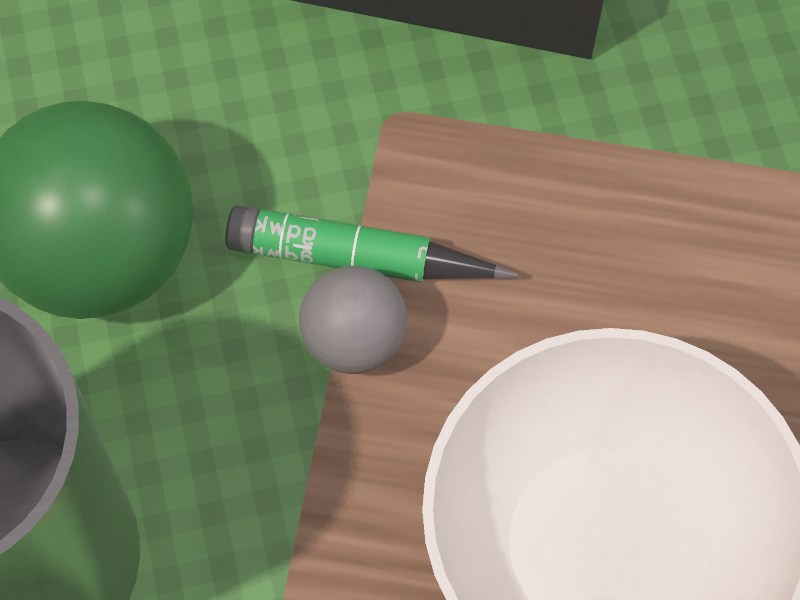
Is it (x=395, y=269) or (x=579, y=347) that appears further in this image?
(x=395, y=269)

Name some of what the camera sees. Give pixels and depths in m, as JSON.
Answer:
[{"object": "ball", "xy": [89, 209], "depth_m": 0.520}]

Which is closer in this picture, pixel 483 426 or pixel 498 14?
pixel 483 426

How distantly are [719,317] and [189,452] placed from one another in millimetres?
173

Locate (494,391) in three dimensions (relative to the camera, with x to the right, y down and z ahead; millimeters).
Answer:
(28, 27, 530)

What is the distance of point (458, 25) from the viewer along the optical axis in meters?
0.612

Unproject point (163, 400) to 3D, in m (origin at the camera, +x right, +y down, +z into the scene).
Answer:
(-0.074, 0.031, 0.563)

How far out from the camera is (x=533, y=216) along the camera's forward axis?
23.16 inches

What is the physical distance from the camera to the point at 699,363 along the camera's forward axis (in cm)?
53.0

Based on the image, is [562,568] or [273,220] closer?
[562,568]

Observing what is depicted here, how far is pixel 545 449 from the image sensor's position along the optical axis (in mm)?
548

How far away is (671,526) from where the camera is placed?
541mm

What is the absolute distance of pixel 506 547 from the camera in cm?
53.8

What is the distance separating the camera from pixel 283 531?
0.545 m

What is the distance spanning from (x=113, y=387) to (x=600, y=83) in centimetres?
19.3

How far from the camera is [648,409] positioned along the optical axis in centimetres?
54.7

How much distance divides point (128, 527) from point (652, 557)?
0.155 m

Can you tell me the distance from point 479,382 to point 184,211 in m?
0.104
